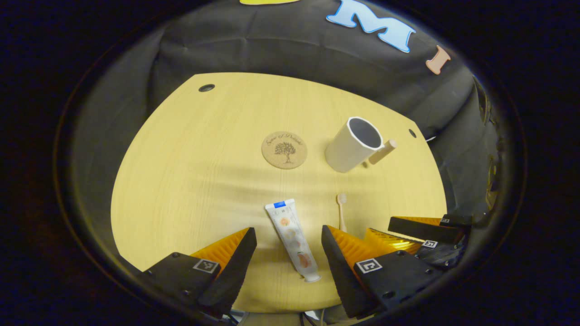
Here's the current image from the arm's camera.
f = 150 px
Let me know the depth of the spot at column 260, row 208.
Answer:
23.1 centimetres
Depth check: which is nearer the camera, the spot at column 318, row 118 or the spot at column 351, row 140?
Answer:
the spot at column 351, row 140
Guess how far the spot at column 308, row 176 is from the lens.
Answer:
28.1 centimetres
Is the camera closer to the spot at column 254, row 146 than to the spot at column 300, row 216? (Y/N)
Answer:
N
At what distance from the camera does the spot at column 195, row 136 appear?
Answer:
27.4 centimetres
